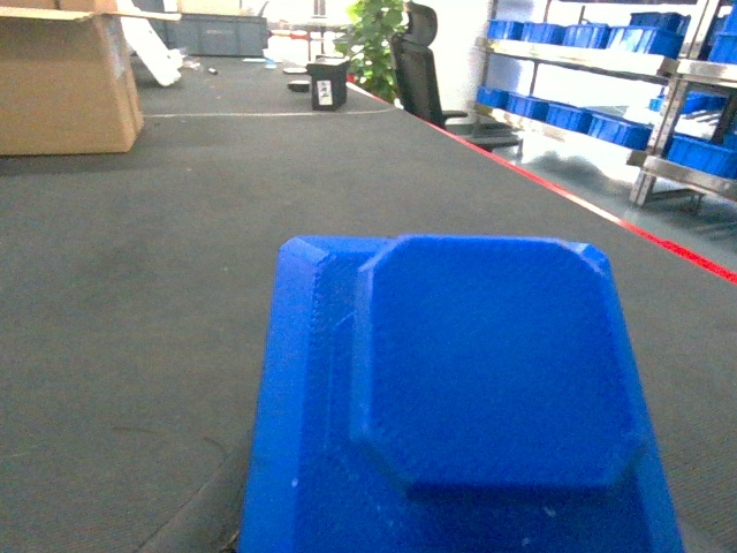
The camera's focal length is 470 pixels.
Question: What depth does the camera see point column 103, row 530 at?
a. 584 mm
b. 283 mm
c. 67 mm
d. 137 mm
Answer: b

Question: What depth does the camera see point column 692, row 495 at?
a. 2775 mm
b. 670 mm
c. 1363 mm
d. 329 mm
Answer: d

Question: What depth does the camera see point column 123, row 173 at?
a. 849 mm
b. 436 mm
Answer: a

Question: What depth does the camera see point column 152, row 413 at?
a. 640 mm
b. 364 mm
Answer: b

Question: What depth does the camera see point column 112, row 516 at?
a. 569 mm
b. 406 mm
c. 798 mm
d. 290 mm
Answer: d

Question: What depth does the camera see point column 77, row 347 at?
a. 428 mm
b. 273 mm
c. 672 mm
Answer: a

